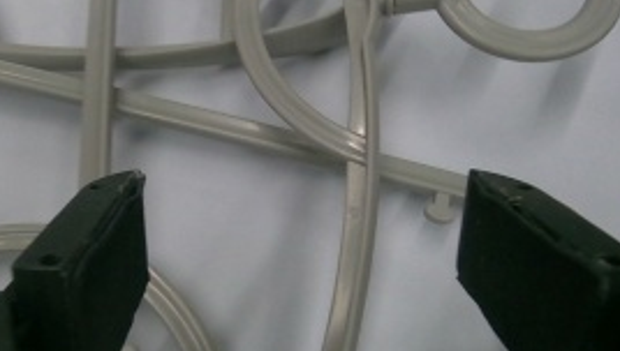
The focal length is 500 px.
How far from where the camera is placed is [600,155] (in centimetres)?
20.0

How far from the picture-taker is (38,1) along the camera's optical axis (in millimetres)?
209

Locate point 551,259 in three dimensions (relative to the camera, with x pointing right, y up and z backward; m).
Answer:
(0.036, -0.013, -0.080)

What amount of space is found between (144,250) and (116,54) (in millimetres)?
123

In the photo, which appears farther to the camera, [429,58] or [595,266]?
[429,58]

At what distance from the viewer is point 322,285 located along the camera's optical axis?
170 mm

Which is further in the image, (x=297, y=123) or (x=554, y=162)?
(x=554, y=162)

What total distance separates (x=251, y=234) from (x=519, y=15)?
0.493 ft

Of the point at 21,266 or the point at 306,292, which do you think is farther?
the point at 306,292

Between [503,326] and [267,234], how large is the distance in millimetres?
96

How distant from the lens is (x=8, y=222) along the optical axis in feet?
0.551

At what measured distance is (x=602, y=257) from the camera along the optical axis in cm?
7.4

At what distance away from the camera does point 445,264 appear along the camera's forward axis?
6.97 inches

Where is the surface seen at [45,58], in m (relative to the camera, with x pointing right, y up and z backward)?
(-0.105, 0.046, -0.187)

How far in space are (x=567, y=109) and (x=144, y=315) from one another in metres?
0.176

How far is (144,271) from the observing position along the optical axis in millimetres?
94

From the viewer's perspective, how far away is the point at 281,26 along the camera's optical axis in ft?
0.701
